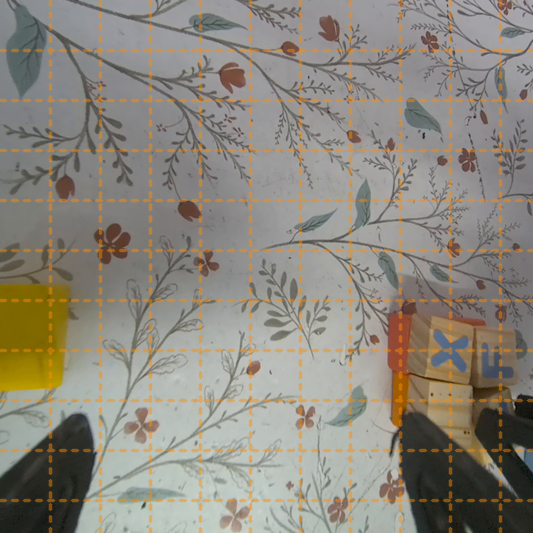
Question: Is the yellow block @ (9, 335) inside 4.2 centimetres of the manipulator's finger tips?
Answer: no

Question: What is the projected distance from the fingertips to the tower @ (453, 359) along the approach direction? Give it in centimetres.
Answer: around 7 centimetres

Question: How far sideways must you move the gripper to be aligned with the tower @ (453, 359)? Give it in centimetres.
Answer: right 11 centimetres

